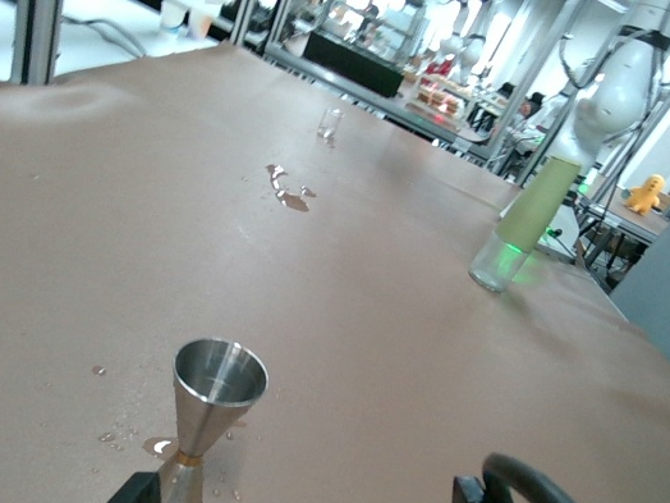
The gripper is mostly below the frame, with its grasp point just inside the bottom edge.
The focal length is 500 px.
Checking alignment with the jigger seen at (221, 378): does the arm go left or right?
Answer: left
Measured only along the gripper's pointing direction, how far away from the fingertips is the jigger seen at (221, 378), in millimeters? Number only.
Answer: 101
